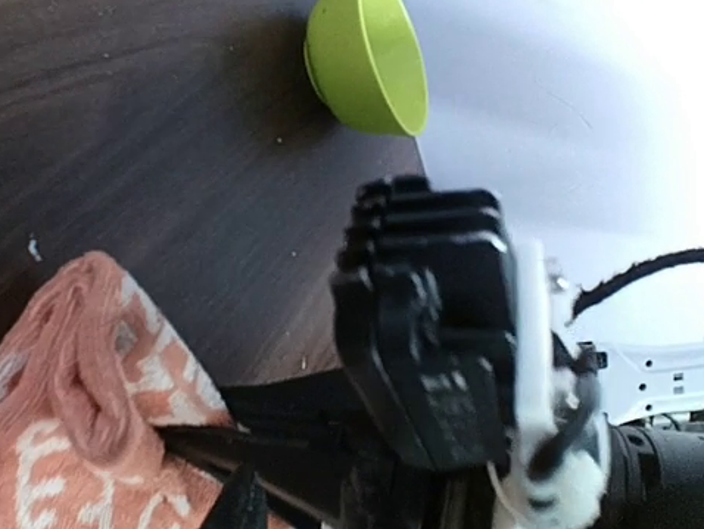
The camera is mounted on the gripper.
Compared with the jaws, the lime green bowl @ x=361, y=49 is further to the right in the image.
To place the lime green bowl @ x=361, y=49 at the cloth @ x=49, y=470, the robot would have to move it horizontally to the left in the image.
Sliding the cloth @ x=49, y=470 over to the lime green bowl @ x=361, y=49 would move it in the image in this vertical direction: up.
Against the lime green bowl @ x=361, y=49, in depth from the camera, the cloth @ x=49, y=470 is closer.
